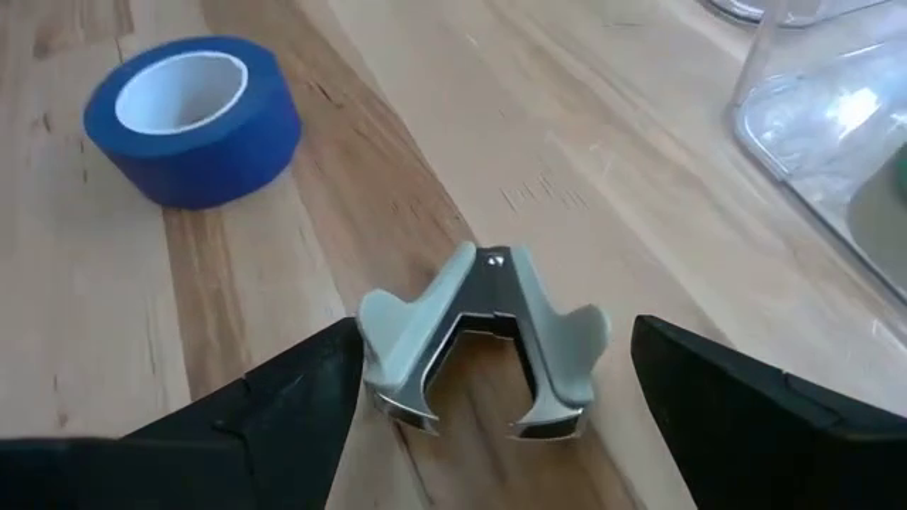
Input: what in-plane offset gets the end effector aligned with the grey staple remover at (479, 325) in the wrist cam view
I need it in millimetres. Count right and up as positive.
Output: -6, +1
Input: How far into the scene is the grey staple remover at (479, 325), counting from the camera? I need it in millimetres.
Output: 111
